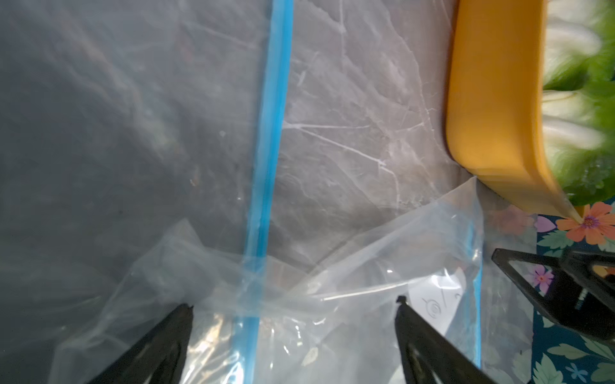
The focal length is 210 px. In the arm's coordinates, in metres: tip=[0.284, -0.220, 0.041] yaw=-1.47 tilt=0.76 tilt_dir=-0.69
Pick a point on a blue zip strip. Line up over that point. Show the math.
Blue zip strip: at (280, 34)
Going straight down, the gripper lands at: (265, 290)
Offset right in the picture ≈ 0.007 m
Offset up in the picture ≈ 0.140 m
Picture right, in the arm's axes = (cos(yaw), sin(yaw)) = (cos(-1.47), sin(-1.47)) = (0.101, -0.995)
Picture up, in the arm's axes = (-sin(yaw), cos(yaw)) = (0.995, 0.101)
Move = offset right * picture right + offset up * picture up = 0.007 * (0.101, -0.995) + 0.140 * (0.995, 0.101) = (0.140, 0.007) m
Goal = tip + move = (0.284, -0.220) + (0.140, 0.007) = (0.424, -0.213) m
Distance to move = sqrt(0.140^2 + 0.007^2) = 0.140 m
Lined up before the move (within 0.02 m)? 0.140 >= 0.02, so no
